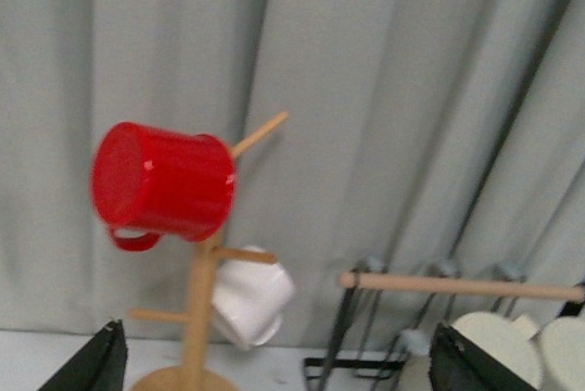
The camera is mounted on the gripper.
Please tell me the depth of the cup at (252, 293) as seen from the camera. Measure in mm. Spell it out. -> Four hundred twenty-seven millimetres.
